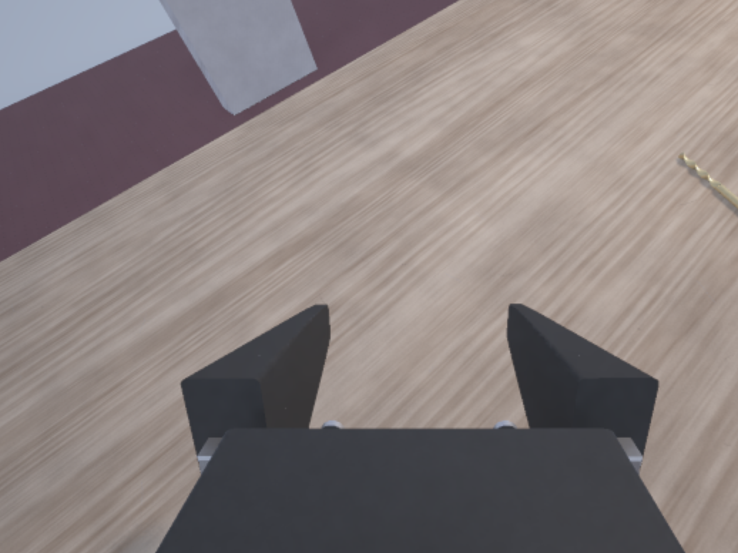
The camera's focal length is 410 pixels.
### What translation, sideways and vertical only, points the jaws at the spot at pixel (120, 424)?
A) 17.6 centimetres right, 10.5 centimetres up
B) 17.6 centimetres left, 10.5 centimetres down
C) 17.6 centimetres left, 10.5 centimetres up
D) 17.6 centimetres right, 10.5 centimetres down
B)

### Horizontal alignment with the drill bit requires moving which way, left or right?
A) left
B) right
B)

### Quick one: depth of the drill bit?
A) 45.0 centimetres
B) 26.1 centimetres
C) 77.6 centimetres
B)

### Gripper needs to go left or right to reach the spot at pixel (469, 184)?
A) left
B) right
B)

